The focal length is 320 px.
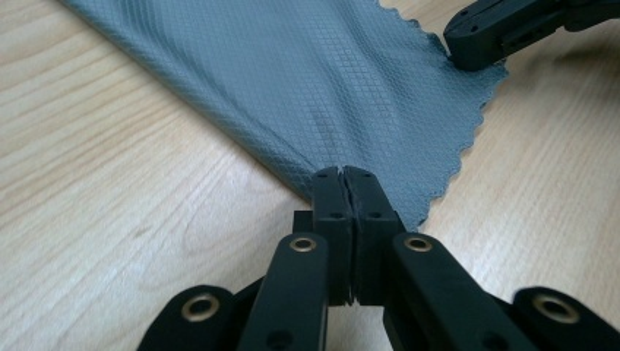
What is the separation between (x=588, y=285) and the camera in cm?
11.1

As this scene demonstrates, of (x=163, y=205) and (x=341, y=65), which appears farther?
(x=341, y=65)

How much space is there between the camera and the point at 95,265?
0.097 metres

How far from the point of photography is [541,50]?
17.0cm

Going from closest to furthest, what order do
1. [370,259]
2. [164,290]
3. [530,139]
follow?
[370,259] → [164,290] → [530,139]

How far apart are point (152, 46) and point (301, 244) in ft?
0.380

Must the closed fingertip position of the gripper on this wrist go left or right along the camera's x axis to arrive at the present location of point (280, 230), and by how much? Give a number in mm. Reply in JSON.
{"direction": "left", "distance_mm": 20}

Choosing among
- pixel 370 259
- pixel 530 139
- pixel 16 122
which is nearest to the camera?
pixel 370 259

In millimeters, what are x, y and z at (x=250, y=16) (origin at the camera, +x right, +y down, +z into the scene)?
(-29, -77, 153)

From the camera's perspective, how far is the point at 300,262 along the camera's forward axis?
6.3 centimetres

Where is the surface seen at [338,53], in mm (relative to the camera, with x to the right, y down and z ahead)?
(13, -56, 145)

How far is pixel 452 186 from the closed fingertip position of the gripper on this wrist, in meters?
0.045

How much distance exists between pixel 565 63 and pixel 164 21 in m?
0.203

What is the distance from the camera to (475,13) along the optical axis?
13.9 centimetres

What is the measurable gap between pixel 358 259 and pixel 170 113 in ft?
0.316

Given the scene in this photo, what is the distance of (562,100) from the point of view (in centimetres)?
15.4

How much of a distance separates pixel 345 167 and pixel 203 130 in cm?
6.0

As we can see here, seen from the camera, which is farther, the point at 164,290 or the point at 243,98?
the point at 243,98

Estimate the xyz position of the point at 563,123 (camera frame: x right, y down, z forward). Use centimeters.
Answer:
(11.8, -2.4, 14.7)

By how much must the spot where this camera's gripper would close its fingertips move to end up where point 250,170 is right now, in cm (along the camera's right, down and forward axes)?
(-3.2, -0.9, 0.4)

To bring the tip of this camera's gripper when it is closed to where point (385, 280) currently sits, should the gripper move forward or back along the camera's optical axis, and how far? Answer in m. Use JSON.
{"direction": "back", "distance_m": 0.041}

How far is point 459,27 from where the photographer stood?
141 millimetres

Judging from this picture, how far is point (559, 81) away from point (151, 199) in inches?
7.75

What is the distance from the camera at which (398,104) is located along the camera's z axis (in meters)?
0.129

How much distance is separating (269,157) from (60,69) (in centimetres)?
10.0

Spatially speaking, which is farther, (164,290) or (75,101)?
(75,101)

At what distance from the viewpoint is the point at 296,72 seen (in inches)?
5.19
